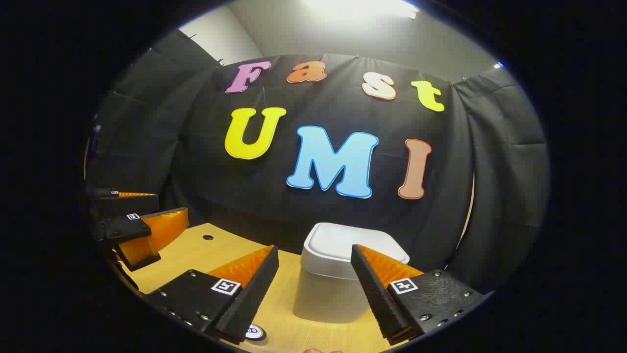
Tell me the distance between pixel (x=315, y=64) and pixel (x=373, y=217). I need it in m. Format: JSON
Answer: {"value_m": 0.952}
In terms of distance from the camera, does pixel (x=418, y=266) exceed the tabletop seen at (x=196, y=250)? Format: JSON
Answer: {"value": true}
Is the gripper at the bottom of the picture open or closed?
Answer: The gripper is open.
How far apart, point to point, are pixel (x=236, y=188) and the tabletop seen at (x=196, y=250) in m? Format: JSON
Answer: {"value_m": 0.376}
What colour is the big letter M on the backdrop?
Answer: The letter M is blue.
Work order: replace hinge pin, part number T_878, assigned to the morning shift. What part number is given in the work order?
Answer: T_878
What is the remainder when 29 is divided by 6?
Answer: 5
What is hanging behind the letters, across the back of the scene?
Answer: A black cloth backdrop
